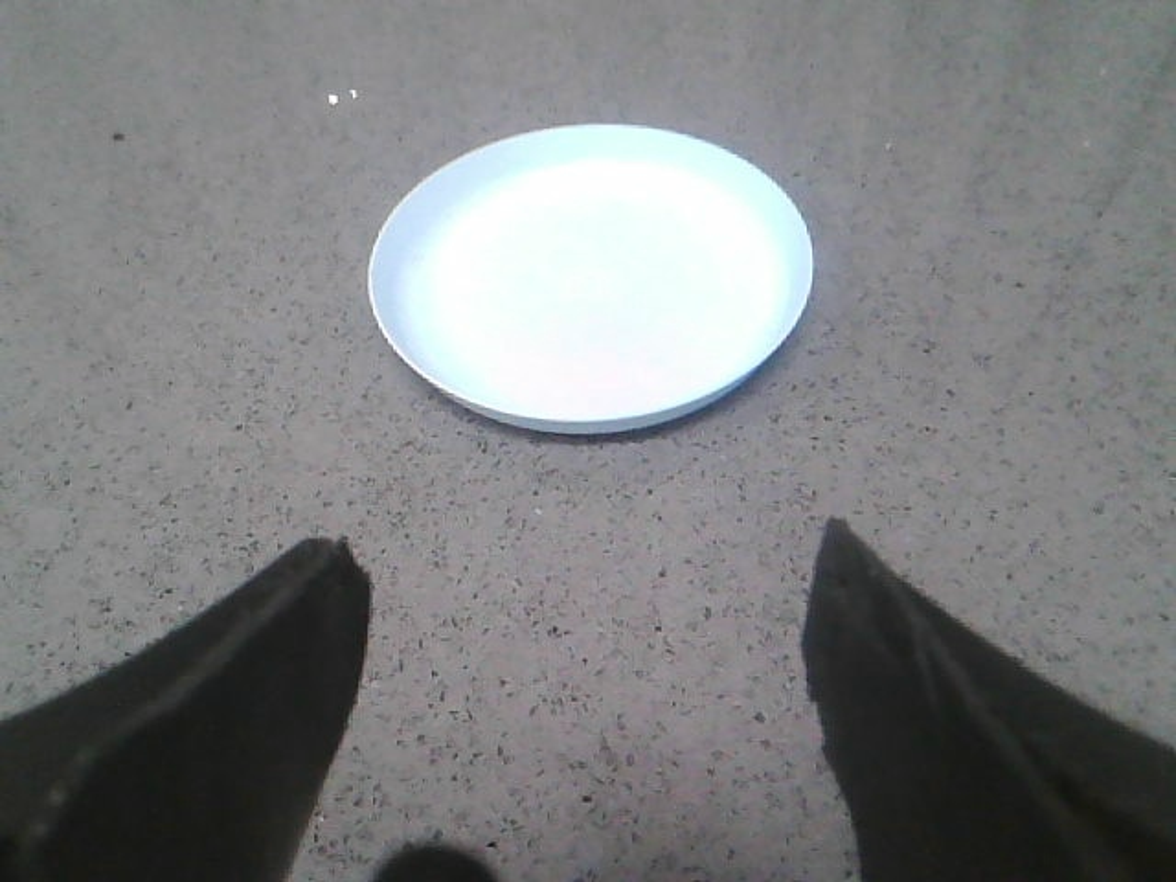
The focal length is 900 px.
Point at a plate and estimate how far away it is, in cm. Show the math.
Pixel: (581, 280)
Edge pixels: (370, 279), (811, 279)
Apparent size = 811 - 370 = 441 px
Physical size: about 18.2 cm
Depth = focal length * physical size / apparent size = 900 * 18.2 / 441 = 37.1 cm
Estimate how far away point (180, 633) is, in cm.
8.7
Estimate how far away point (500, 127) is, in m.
0.481
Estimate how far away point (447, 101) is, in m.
0.499
